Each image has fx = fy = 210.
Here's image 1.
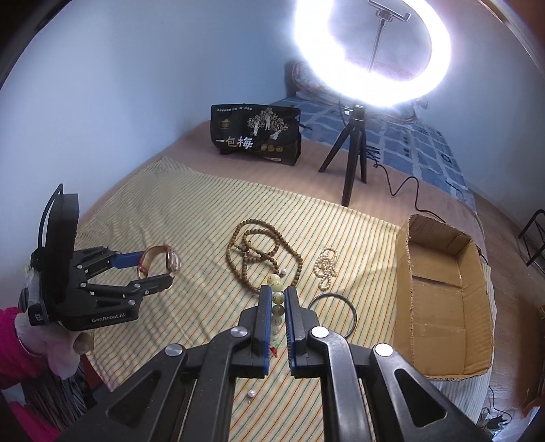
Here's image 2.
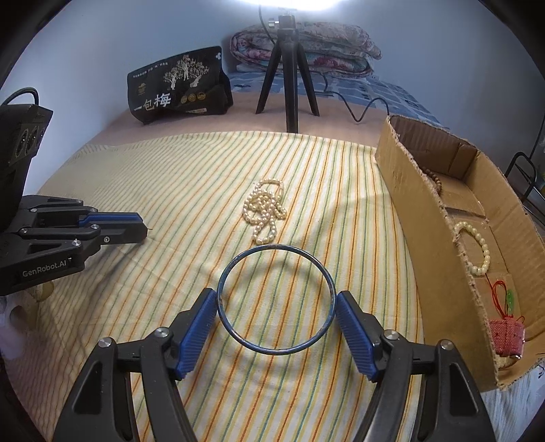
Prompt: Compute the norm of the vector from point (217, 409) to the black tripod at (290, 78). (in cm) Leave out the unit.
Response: 35.8

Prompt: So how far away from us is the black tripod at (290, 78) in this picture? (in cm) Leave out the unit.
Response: 23.5

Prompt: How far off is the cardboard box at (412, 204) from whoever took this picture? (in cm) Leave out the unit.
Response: 12.9

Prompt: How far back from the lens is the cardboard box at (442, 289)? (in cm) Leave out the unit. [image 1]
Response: 26.2

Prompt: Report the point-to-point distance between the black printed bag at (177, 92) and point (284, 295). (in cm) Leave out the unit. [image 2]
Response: 40.6

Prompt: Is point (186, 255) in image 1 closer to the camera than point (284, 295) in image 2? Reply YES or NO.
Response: NO

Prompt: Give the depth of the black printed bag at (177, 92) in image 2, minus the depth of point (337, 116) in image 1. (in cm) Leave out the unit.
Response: -51.5

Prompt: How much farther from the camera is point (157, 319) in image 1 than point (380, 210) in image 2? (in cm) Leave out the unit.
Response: 7.5

